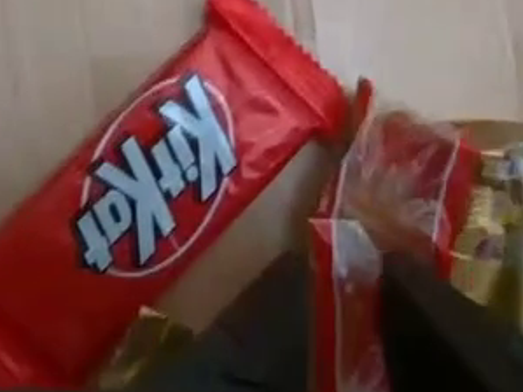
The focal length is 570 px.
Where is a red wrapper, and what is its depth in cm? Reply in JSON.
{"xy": [14, 315], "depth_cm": 9.8}
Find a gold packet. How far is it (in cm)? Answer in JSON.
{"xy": [158, 336], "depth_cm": 10.7}
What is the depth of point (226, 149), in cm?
10.8
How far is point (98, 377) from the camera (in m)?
0.105
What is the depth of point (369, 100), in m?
0.119
